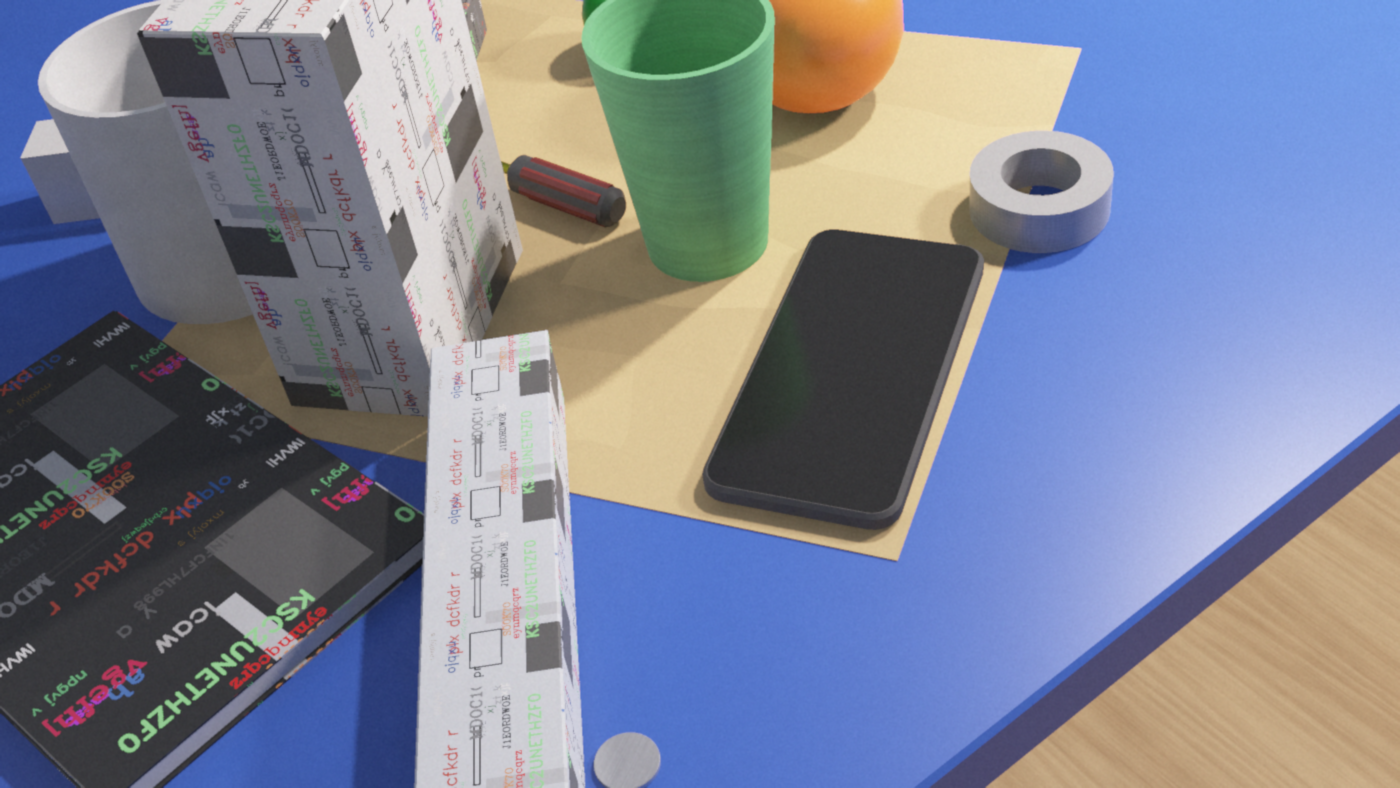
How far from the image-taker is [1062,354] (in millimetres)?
582

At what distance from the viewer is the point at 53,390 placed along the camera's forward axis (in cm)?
61.6

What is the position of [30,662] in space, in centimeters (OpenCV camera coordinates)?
(-22.1, 8.9, 51.7)

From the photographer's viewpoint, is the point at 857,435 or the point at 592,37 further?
the point at 592,37

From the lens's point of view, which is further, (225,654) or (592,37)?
(592,37)

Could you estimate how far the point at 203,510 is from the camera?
22.00 inches

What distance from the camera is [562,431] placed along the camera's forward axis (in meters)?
0.569

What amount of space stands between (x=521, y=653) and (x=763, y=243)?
0.236 meters

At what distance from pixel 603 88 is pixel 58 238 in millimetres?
290

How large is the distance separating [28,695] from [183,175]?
20.6cm

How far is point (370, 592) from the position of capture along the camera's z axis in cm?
53.1

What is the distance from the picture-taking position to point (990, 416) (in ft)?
1.849

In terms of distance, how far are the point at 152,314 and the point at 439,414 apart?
0.188 meters

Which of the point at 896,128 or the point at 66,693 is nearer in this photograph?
the point at 66,693

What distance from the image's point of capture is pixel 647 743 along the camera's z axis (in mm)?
479

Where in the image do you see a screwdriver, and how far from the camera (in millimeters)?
[566,190], 663 millimeters

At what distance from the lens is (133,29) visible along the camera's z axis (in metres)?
0.643

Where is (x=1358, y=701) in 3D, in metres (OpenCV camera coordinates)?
(0.607, 0.283, 1.445)

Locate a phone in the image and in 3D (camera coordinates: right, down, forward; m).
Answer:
(847,380), at (0.054, -0.005, 0.573)
